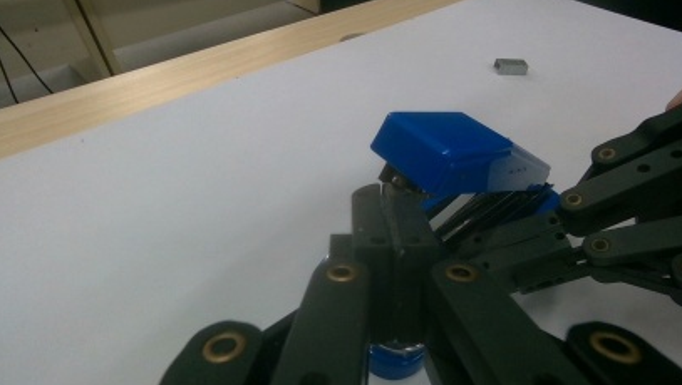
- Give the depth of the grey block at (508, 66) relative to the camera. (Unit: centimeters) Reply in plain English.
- It's 29.1cm away.
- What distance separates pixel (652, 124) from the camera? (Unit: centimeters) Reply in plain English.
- Its depth is about 12.6cm.
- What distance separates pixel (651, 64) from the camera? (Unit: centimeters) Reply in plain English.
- Close to 31.4cm.
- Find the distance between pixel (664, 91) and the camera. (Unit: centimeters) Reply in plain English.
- Around 28.4cm.
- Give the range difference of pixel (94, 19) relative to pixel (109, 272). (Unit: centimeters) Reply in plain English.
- Something like 94.1cm.
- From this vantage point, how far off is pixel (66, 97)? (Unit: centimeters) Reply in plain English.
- Maybe 29.0cm.
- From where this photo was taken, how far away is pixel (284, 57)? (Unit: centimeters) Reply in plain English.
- The camera is 34.7cm from pixel (284, 57).
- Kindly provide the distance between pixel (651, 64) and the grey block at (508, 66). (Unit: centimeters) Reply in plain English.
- Somewhere around 14.0cm.
